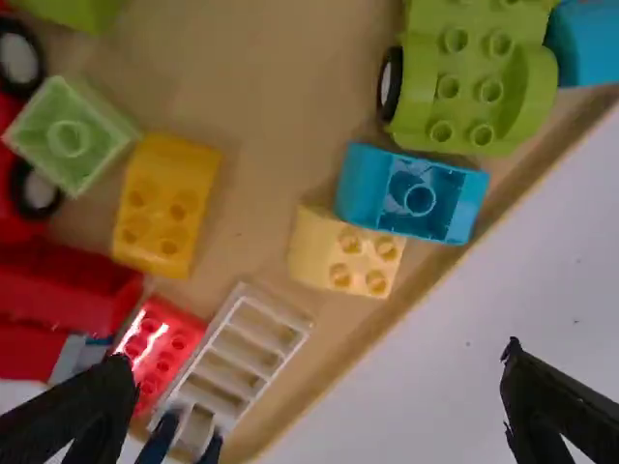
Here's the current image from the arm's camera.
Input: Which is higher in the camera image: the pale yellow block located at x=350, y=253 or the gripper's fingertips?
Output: the pale yellow block located at x=350, y=253
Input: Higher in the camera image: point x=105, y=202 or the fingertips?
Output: point x=105, y=202
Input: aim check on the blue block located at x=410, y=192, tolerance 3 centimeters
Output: no
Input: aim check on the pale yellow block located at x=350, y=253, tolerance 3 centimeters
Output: yes
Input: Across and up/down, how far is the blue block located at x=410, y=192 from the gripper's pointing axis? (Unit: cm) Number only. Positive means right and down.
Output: (3.8, -2.0)
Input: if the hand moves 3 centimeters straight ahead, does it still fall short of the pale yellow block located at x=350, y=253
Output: yes
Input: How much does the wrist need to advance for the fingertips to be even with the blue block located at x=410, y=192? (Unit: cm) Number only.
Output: 7.7
